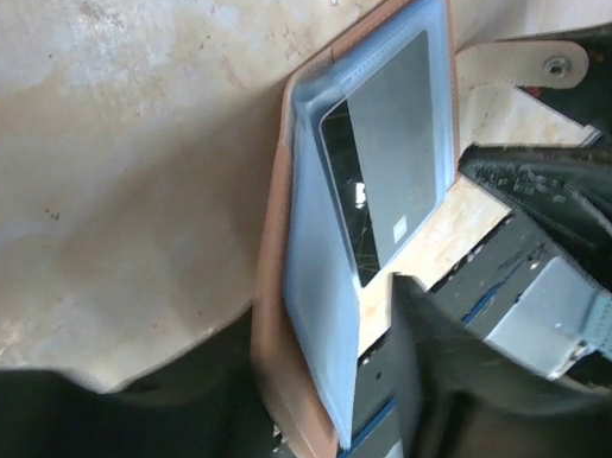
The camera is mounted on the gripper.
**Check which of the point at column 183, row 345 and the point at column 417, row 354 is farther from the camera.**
The point at column 183, row 345 is farther.

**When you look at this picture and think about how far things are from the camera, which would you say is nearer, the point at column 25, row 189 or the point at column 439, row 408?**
The point at column 439, row 408 is nearer the lens.

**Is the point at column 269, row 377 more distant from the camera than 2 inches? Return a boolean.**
true

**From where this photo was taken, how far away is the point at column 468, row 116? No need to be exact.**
About 9 inches.

